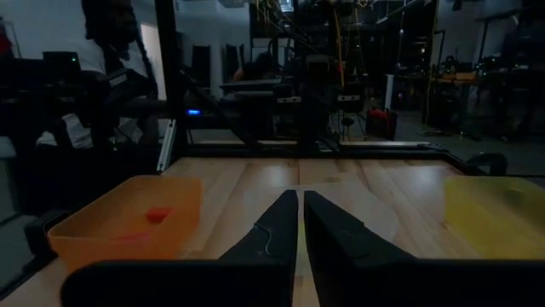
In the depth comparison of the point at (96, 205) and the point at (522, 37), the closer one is the point at (96, 205).
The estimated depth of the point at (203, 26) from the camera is 4991 millimetres.
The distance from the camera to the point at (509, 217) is 448 millimetres.
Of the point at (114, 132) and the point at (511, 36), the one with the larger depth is the point at (511, 36).
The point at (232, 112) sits 1083 millimetres from the camera.
